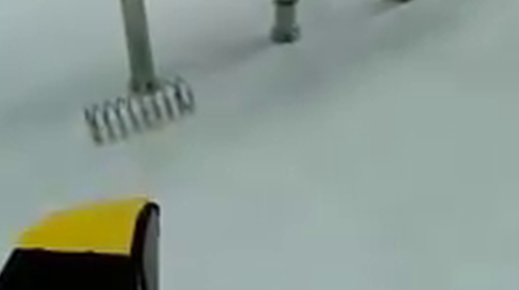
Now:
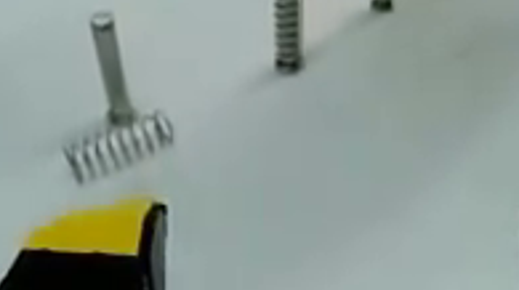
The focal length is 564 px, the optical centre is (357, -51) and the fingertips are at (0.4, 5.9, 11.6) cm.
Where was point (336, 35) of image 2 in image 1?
[356, 20]
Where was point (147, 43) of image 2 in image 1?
[171, 18]
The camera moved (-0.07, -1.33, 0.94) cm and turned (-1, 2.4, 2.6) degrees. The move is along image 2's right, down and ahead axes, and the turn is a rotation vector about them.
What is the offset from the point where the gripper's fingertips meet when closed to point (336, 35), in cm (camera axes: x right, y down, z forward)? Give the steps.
Match in image 1: (356, 20)
Lens distortion: small
With the camera's turn undone = (356, 20) rotated by (1, -2.4, -2.6) degrees = (335, 11)
Shift in y = 11 - 35 = -24 px
Pixels from centre = 11 - (-51) = 62 px
Depth = (focal length · move down - pixels from centre · move ahead) / shift = (564 · (-1.33) - 62 · 0.94) / (-24) = (-750.12 - 58.28) / (-24) = -808.4 / (-24) = 33.7 cm
Right of the camera = (x - centre x) · depth / focal length = (336 - 357) · 33.7 / 564 = -1.3 cm
Down from the camera = (y - centre y) · depth / focal length = (35 - (-51)) · 33.7 / 564 = 5.1 cm
Offset = (right, down, depth) - fingertips = (-1.3, 5.1, 33.7) - (0.4, 5.9, 11.6) = (-1.7, -0.8, 22.1) cm
Between the fingers? no
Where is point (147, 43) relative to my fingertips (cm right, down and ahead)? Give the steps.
Match in image 1: (171, 18)
Lens distortion: too large to triangulate
Estimated depth ≈ 32.0 cm
Right of the camera ≈ -12.6 cm
Down from the camera ≈ 5.7 cm
Offset = (right, down, depth) - fingertips = (-12.6, 5.7, 32.0) - (0.4, 5.9, 11.6) = (-13.0, -0.2, 20.4) cm
Between the fingers? no
